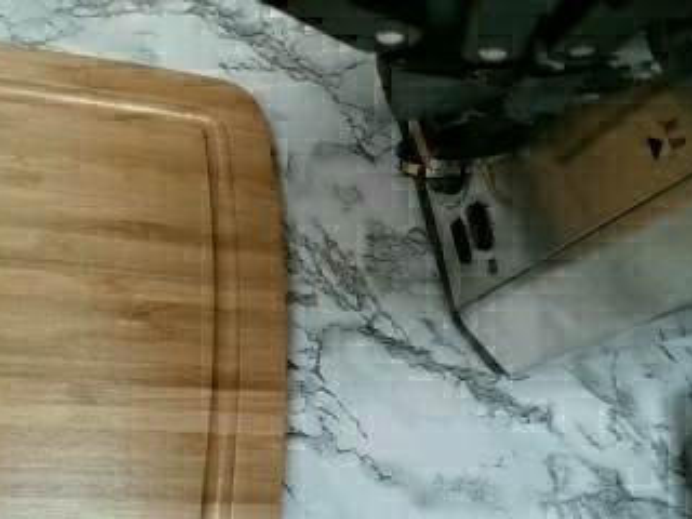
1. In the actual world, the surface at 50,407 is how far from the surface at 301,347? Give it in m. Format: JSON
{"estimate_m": 0.091}
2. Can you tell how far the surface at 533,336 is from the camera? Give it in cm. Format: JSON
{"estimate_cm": 22.1}
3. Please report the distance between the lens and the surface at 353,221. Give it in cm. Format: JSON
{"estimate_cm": 28.3}
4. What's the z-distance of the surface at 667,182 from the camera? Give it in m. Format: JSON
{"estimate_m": 0.147}
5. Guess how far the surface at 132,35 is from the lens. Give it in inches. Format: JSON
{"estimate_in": 11.2}
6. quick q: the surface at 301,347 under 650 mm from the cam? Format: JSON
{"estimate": true}
